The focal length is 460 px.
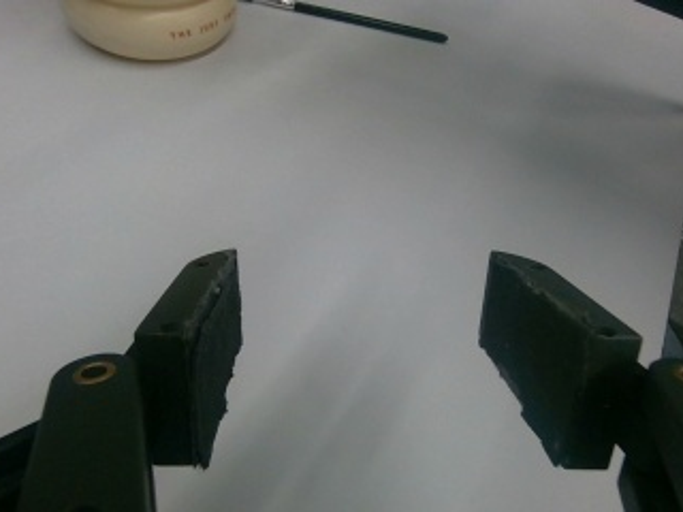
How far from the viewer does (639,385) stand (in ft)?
0.228

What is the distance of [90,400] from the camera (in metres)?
0.059

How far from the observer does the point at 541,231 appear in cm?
24.9

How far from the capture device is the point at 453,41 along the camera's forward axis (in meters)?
0.344

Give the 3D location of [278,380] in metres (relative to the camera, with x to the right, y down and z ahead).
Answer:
(-0.024, 0.048, 0.177)

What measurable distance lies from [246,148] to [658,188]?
24.7cm

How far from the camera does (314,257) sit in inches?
8.39

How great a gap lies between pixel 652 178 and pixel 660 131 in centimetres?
5.5

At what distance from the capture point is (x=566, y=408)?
7.5cm

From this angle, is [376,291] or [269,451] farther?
[376,291]

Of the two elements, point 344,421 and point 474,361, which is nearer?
point 344,421

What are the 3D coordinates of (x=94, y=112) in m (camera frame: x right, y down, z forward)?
(-0.131, -0.077, 0.240)

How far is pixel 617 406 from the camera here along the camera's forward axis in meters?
0.072

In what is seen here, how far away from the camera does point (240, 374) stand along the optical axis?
17.6 centimetres

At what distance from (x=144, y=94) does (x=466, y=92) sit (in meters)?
0.201

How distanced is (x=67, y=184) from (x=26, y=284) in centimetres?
5.5

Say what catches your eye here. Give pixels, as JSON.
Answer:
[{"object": "thin brush", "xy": [351, 20]}]

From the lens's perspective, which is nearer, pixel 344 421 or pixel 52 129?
pixel 344 421
